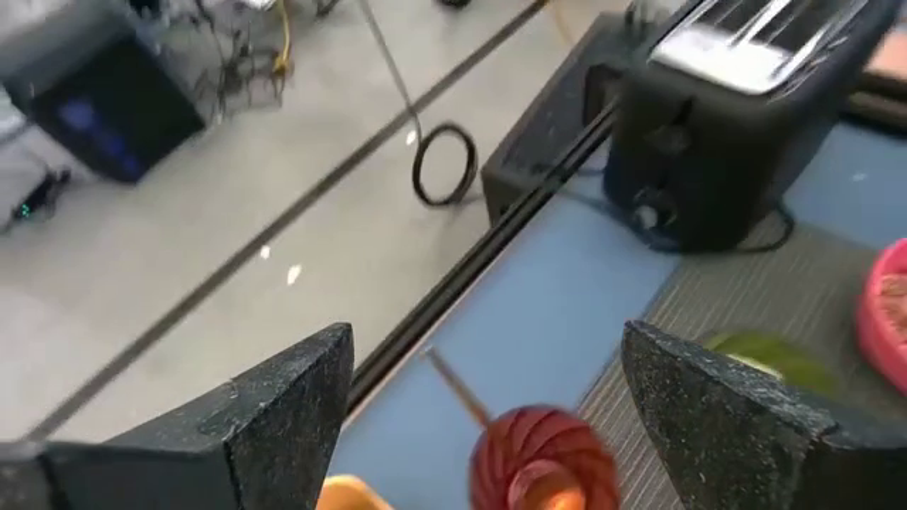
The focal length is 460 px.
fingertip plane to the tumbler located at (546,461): 12.1 centimetres.
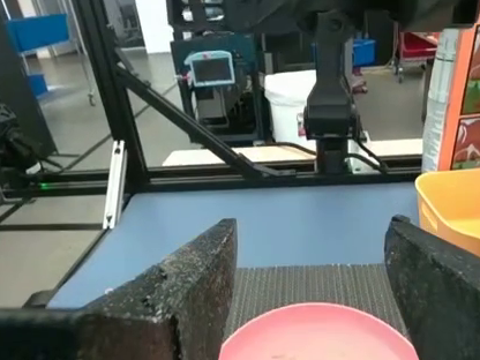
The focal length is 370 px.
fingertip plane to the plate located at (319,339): 18.4 centimetres.
